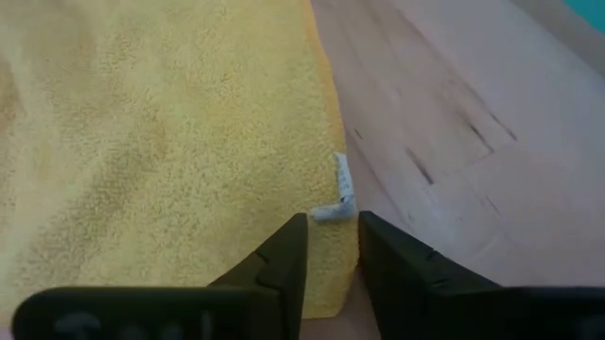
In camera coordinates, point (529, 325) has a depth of thirty-seven millimetres.
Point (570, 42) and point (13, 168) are two hundred twenty-one millimetres apart.
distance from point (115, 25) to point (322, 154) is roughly one hundred nineteen millimetres
